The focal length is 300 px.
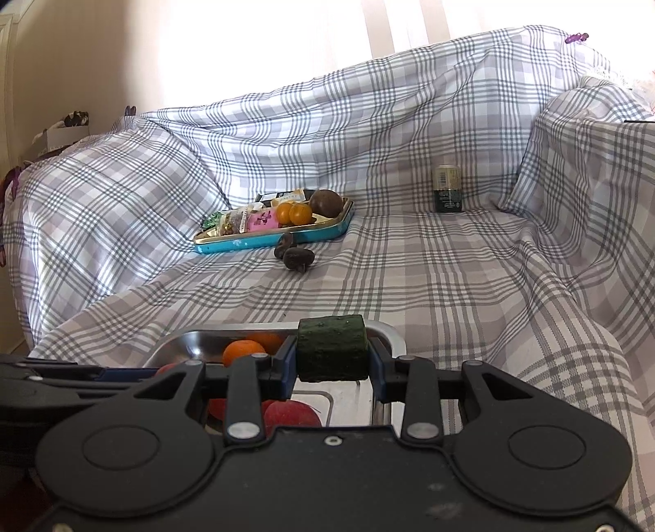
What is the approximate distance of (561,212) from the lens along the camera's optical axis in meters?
0.370

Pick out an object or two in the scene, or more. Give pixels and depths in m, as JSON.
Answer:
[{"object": "dark green cucumber chunk", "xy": [331, 354], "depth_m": 0.124}]

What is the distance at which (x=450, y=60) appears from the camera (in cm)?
48.9

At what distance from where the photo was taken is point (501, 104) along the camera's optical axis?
0.454m

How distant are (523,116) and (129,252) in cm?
79.2

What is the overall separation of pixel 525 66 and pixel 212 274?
704mm

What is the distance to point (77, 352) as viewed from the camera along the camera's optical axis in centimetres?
22.6

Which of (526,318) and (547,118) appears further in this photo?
(547,118)

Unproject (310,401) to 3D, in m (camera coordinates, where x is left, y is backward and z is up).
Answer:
(0.020, -0.234, -0.108)

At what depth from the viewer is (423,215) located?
0.550 meters

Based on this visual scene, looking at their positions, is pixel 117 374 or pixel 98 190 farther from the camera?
pixel 98 190

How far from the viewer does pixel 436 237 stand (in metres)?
0.456

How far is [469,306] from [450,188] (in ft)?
1.085

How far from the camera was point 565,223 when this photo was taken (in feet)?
1.178

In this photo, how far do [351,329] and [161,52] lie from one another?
0.943m

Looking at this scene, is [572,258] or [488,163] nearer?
[572,258]

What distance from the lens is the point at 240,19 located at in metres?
0.547

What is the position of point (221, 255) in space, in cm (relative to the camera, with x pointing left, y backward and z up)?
(20.4, -52.6, 2.5)
